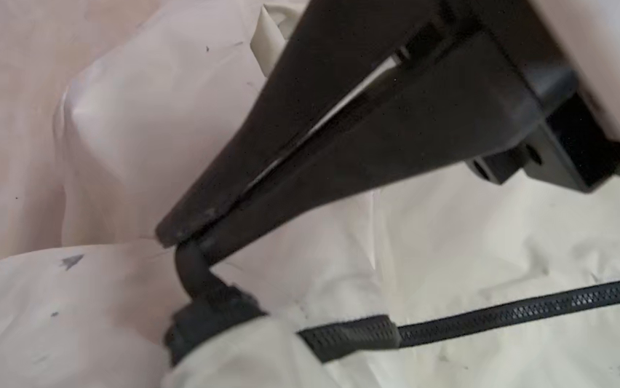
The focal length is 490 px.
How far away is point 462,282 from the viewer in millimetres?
317

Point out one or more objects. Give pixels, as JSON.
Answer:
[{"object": "slider", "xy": [209, 322]}]

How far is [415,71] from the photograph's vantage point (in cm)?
8.7

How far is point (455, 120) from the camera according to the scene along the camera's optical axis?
3.45 inches

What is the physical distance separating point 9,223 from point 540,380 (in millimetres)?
415

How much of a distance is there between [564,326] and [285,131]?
26.3cm

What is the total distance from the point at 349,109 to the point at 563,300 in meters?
0.261

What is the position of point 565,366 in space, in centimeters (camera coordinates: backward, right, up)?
(-28.5, 14.8, -9.3)

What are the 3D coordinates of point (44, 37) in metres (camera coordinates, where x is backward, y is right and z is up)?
(-0.501, -0.272, 0.151)

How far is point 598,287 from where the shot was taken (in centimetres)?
29.6

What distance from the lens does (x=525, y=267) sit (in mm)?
312

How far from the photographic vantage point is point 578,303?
0.295 m

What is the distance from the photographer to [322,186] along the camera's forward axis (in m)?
0.101

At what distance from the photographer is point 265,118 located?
98 millimetres
